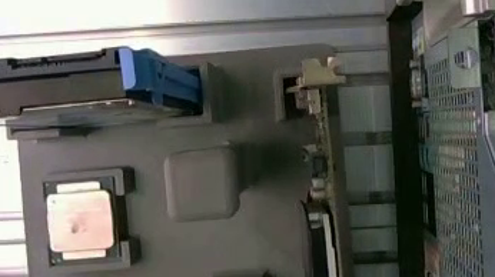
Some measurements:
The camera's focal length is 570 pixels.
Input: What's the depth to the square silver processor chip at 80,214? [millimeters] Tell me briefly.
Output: The distance between the lens and the square silver processor chip at 80,214 is 362 millimeters.
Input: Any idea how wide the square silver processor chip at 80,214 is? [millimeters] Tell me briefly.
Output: The real width of the square silver processor chip at 80,214 is roughly 43 millimeters.
